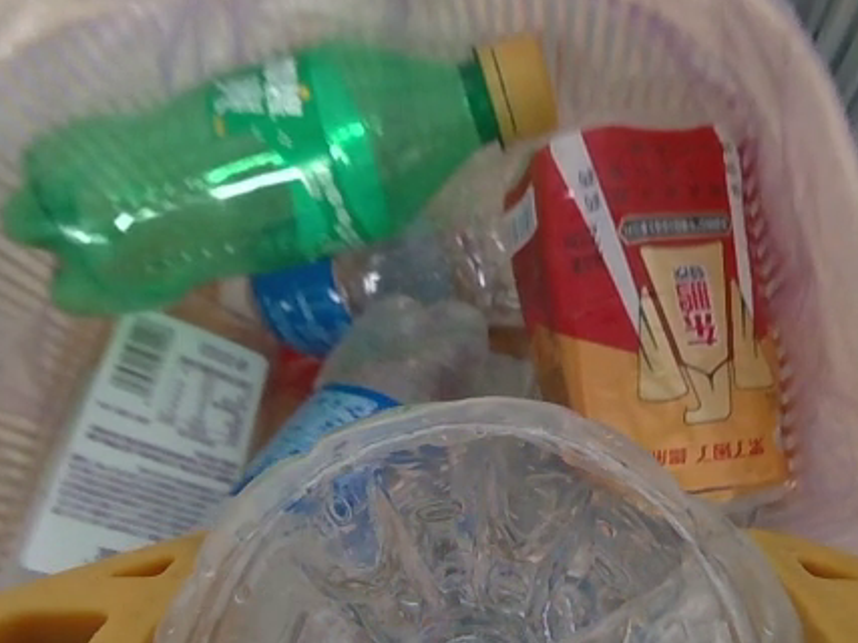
Ignoring perspective, the bigger of the green bottle near (300, 157) and the yellow cap near (515, 69) is the green bottle.
direction to move the yellow cap near (515, 69) to reach the blue label near (300, 300), left or right: left
To place the green bottle near (300, 157) at the yellow cap near (515, 69), the robot would have to move it horizontally to the right in the image.
Vertical direction in the photo, the yellow cap near (515, 69) to the blue label near (300, 300): down.
Vertical direction in the photo, the green bottle near (300, 157) to the blue label near (300, 300): down.
